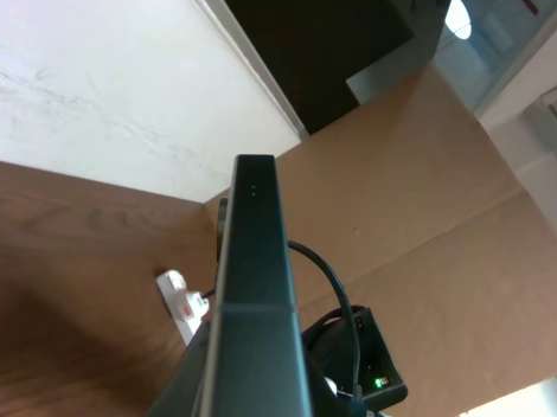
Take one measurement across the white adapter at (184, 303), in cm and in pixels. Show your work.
True size ≈ 6.9 cm
Edge pixels: (169, 311), (200, 296)
Size in pixels = √((200 - 169)² + (311 - 296)²) = 34 px
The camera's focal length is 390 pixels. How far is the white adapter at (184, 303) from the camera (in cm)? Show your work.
Distance from the camera = focal length · true size / size in pixels = 390 · 6.9 / 34 = 79.1 cm
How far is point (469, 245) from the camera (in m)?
0.987
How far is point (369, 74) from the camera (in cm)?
113.7
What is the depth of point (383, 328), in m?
1.029
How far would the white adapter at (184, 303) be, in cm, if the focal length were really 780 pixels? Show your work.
Distance from the camera = focal length · true size / size in pixels = 780 · 6.9 / 34 = 158.3 cm
